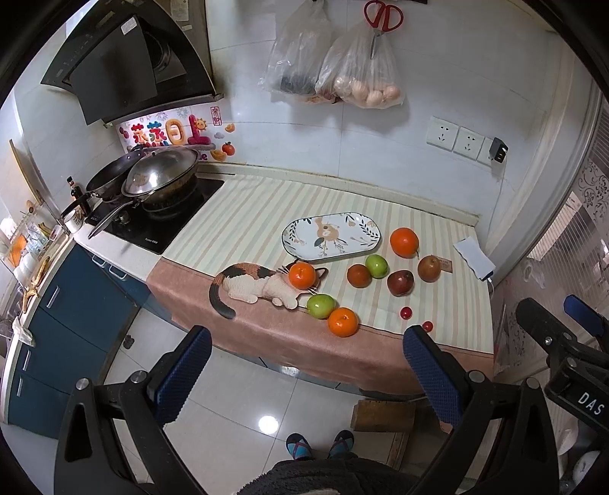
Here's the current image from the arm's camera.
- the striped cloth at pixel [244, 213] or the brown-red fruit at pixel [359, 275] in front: brown-red fruit
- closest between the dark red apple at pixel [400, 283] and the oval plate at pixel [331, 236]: dark red apple
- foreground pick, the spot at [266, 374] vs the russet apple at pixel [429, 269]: russet apple at pixel [429, 269]
